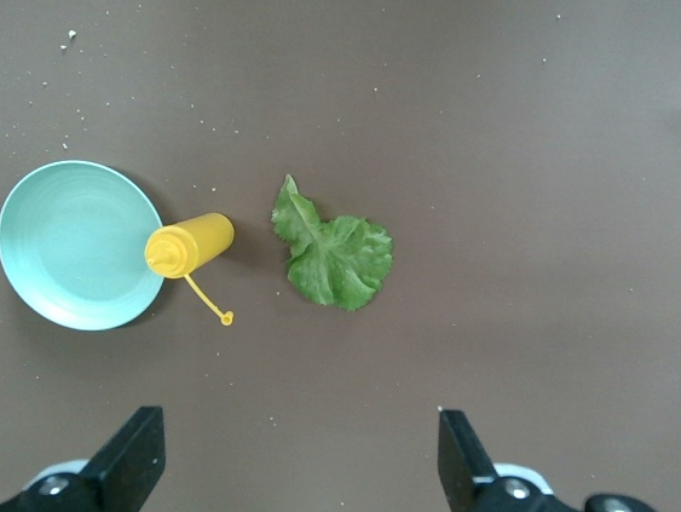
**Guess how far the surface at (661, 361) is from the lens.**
around 57.4cm

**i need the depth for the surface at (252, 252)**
around 55.6cm

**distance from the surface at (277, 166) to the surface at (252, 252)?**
around 10.6cm

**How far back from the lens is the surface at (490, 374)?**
around 58.1cm

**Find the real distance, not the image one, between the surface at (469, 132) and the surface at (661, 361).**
around 36.9cm

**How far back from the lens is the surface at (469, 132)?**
around 52.5cm

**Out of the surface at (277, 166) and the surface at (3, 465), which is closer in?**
the surface at (277, 166)

